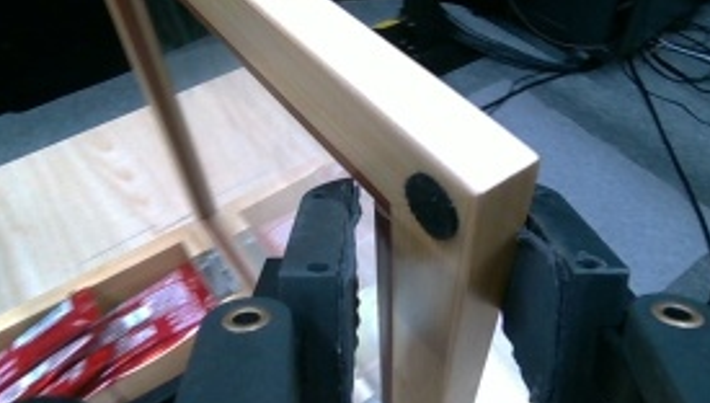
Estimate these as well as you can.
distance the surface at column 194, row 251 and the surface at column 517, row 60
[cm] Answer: 147.3 cm.
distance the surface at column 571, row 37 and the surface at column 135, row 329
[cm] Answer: 151.6 cm.
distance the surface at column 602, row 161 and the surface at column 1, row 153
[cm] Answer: 141.1 cm.
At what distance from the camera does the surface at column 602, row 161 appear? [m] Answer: 1.366 m.
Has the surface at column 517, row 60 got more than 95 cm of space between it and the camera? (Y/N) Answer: Y.
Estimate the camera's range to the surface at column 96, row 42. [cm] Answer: 132.0 cm.
